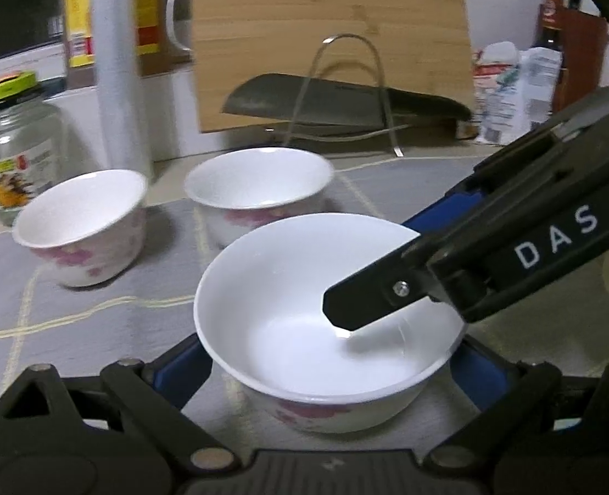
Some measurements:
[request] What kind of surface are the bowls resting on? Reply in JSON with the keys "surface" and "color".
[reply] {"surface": "cloth-covered table or counter", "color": "gray with yellowish lines"}
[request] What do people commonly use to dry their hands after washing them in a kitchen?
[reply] A towel
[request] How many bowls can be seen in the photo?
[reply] Three bowls
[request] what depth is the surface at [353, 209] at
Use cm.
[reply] Estimated at 36.4 centimetres.
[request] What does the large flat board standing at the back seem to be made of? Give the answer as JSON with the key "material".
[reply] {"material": "wood"}
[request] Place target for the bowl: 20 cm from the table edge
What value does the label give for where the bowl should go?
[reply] 20 cm from the table edge
